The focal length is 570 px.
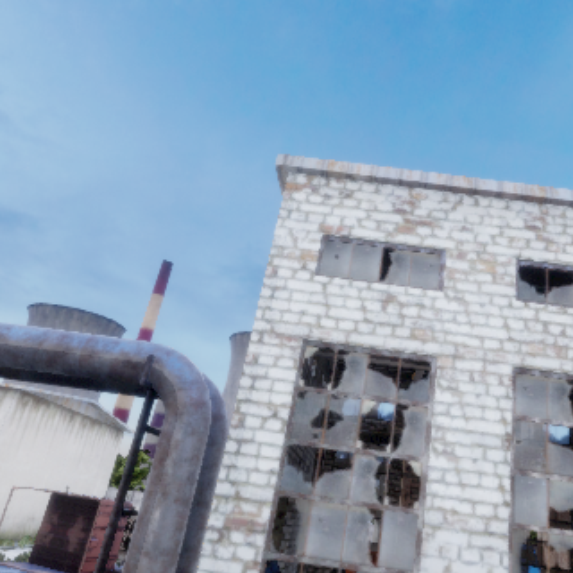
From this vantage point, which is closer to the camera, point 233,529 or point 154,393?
point 154,393

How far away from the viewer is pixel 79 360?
806 centimetres

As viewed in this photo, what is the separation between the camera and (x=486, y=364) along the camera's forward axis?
11.7m

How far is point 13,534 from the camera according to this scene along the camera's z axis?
3769cm

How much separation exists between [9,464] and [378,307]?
30.9 meters

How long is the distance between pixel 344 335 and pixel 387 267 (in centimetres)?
621

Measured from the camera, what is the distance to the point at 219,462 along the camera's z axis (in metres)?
8.55

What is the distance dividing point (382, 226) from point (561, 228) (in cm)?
424

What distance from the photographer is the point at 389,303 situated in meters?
12.5

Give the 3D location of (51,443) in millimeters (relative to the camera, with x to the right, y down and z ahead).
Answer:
(-14504, 9846, 40038)

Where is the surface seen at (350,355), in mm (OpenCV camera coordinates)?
(1509, 1543, 12966)

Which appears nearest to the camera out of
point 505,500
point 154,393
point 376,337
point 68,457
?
point 154,393

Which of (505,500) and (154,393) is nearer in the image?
(154,393)

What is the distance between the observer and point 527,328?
11.9 m

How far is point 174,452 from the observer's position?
743 cm

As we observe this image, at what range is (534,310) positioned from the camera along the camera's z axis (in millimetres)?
11976

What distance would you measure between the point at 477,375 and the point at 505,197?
4.40 m

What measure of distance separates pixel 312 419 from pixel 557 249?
14612 millimetres

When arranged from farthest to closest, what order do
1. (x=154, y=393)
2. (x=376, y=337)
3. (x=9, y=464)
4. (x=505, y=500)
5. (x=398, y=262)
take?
(x=9, y=464) → (x=398, y=262) → (x=376, y=337) → (x=505, y=500) → (x=154, y=393)

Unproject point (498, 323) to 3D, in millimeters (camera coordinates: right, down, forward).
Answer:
(4660, 806, 11980)

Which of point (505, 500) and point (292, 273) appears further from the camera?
point (292, 273)

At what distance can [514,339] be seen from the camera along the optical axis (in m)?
11.8

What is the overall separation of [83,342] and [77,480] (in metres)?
40.1
